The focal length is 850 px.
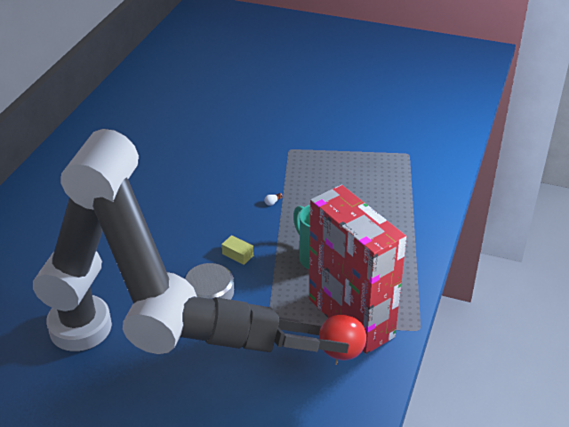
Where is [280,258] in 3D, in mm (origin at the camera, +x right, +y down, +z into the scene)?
(-7, 81, 1522)

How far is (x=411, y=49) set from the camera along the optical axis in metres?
2.089

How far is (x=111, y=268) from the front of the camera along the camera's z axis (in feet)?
4.946

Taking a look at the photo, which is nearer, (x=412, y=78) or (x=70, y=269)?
(x=70, y=269)

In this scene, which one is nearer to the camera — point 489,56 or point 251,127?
point 251,127

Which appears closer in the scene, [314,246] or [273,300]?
[314,246]

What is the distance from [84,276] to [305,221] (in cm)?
40.3

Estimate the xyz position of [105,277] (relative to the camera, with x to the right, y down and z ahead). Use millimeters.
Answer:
(-315, 112, 1490)

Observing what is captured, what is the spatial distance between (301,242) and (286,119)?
46.2 centimetres

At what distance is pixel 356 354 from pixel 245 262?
1.166ft

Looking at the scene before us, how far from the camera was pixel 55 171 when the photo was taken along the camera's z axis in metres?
1.725

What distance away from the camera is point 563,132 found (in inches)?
117.83

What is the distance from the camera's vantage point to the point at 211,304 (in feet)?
3.832

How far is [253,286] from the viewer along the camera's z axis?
4.819 ft

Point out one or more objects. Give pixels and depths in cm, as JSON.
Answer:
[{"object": "box", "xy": [356, 263], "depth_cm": 126.3}, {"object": "can", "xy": [211, 281], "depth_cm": 143.0}]

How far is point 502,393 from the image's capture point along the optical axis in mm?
2422

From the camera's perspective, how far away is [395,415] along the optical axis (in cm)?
126.1

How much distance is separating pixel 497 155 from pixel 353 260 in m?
1.182
